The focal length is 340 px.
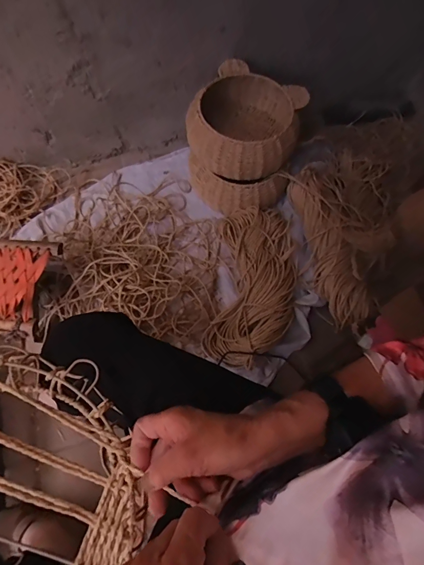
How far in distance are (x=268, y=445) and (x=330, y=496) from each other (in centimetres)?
5.6

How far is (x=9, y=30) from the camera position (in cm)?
76.1

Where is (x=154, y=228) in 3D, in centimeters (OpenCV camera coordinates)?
(-17.8, -16.7, 104.7)

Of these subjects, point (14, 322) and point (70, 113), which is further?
point (70, 113)

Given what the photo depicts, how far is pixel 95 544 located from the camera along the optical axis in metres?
0.29

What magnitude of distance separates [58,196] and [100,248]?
293mm

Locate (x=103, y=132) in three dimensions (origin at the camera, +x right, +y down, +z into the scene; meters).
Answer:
(-0.349, -0.483, 1.091)

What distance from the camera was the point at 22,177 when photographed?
109.9cm

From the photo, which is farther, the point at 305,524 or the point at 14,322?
the point at 14,322

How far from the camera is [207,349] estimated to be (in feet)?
2.83

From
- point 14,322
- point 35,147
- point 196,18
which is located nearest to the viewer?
point 14,322

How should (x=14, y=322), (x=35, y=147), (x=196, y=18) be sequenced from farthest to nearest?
(x=35, y=147), (x=196, y=18), (x=14, y=322)

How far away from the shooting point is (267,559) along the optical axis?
243mm

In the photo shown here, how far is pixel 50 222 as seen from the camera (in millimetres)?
1034

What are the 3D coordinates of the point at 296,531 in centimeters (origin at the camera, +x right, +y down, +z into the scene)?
(6.2, 18.3, 24.8)

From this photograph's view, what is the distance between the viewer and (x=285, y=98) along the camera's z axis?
3.336 ft

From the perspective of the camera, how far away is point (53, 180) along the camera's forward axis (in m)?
1.12

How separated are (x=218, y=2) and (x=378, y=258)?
2.569ft

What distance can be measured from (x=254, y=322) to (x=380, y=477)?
25.52 inches

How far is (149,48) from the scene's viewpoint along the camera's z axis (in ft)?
3.07

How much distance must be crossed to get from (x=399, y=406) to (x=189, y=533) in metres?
0.22

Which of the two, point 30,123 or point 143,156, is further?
point 143,156

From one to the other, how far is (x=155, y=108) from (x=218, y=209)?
0.38 m
